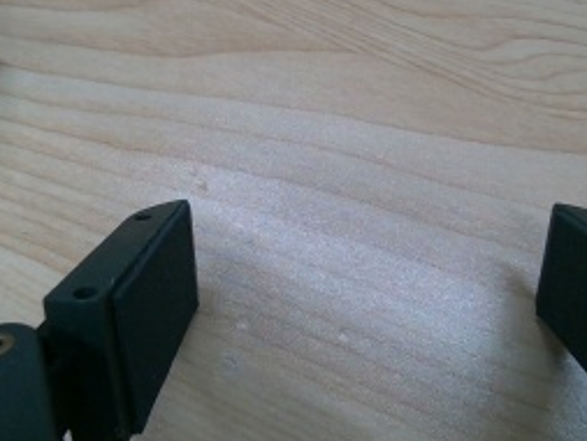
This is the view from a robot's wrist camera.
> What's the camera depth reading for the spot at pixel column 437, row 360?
9.5 cm
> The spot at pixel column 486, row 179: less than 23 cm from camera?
Yes
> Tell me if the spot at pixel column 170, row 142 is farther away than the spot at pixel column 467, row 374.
Yes
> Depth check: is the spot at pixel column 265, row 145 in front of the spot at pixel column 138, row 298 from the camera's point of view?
No
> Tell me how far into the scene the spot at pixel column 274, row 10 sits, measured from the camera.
14.3 cm
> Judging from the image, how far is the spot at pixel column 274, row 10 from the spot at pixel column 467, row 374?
10.9 cm
